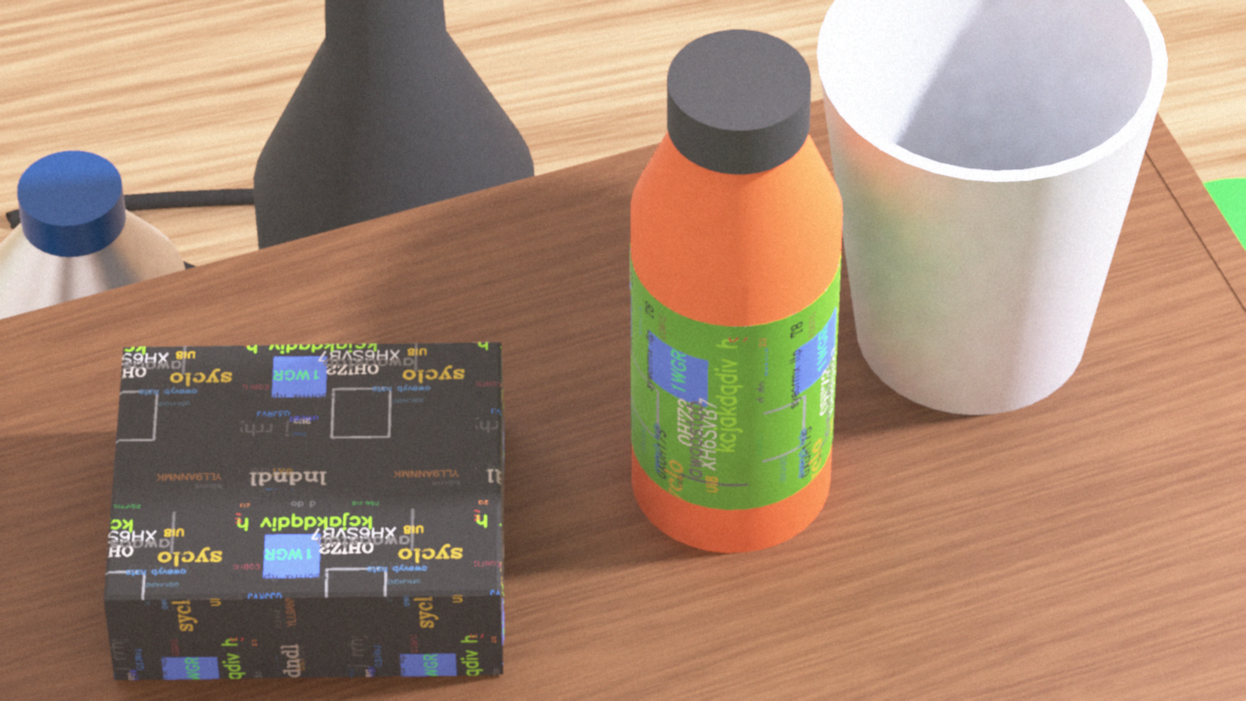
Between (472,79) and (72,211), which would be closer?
(472,79)

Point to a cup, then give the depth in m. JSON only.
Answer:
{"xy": [975, 243], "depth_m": 1.017}

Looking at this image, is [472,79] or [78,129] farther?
[78,129]

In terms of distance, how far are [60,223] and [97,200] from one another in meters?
0.01

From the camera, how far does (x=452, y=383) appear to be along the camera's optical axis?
3.410 feet

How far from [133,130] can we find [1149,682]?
59.7 cm

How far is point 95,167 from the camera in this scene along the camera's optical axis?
1.33 metres

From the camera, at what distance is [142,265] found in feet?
4.39

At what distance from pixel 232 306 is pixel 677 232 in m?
0.16

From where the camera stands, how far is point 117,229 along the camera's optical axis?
4.356ft

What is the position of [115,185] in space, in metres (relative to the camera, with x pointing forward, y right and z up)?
(1.326, -0.145, 0.047)

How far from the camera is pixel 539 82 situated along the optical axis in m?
1.54

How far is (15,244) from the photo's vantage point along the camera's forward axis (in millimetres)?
1339

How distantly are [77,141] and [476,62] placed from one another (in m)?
0.14

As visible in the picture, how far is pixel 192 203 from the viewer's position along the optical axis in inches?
59.12

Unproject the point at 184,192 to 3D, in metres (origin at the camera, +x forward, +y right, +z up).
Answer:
(1.502, -0.142, 0.051)

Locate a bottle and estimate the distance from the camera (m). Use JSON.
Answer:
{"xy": [734, 301], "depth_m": 0.983}

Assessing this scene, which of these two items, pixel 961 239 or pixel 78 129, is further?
pixel 78 129

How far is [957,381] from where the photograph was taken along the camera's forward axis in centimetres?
106.1
